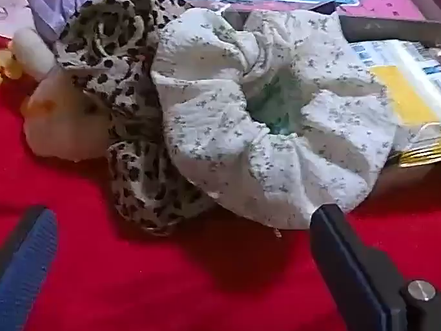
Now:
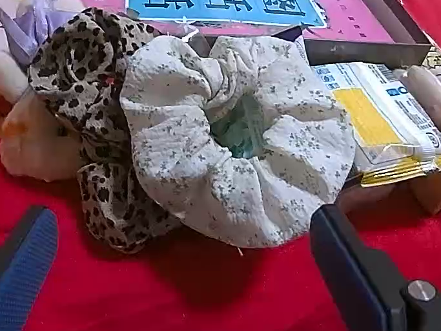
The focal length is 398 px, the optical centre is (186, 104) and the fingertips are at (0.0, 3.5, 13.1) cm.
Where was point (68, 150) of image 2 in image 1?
[97, 128]
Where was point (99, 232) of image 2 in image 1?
[129, 213]
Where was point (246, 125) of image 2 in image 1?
[283, 101]
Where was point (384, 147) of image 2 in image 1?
[422, 126]
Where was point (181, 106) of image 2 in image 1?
[216, 80]
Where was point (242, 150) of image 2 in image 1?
[279, 127]
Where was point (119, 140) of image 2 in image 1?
[150, 117]
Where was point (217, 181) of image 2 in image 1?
[254, 159]
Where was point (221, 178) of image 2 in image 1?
[259, 155]
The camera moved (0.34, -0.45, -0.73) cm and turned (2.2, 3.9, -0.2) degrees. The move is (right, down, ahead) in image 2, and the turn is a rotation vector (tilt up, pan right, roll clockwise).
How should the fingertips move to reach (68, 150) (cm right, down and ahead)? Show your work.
In image 1: (97, 128)
Lens distortion: small
With the camera's turn undone = (97, 128) rotated by (-2.2, -3.9, 0.2) degrees = (68, 144)
Parallax in y = 144 - 150 = -6 px, too small to triangulate
Depth by eye ≈ 18.9 cm
Right of the camera ≈ -5.8 cm
Down from the camera ≈ 2.3 cm
Offset = (right, down, depth) - fingertips = (-5.8, 2.3, 18.9) - (0.0, 3.5, 13.1) = (-5.8, -1.2, 5.8) cm
Between the fingers? no
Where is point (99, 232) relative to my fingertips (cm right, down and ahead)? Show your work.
In image 1: (129, 213)
Lens distortion: small
With the camera's turn undone = (129, 213) rotated by (-2.2, -3.9, 0.2) degrees = (100, 231)
Parallax in x = 100 - 99 = 1 px, too small to triangulate
Depth by eye ≈ 17.6 cm
Right of the camera ≈ -4.1 cm
Down from the camera ≈ 6.0 cm
Offset = (right, down, depth) - fingertips = (-4.1, 6.0, 17.6) - (0.0, 3.5, 13.1) = (-4.1, 2.5, 4.5) cm
Between the fingers? no
